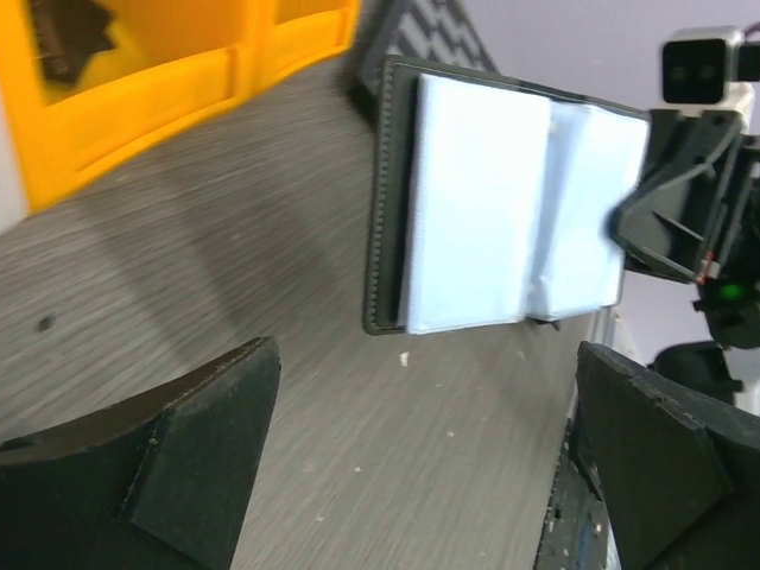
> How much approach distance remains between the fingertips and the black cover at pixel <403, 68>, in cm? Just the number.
9
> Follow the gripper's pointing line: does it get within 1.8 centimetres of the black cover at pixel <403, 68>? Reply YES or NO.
NO
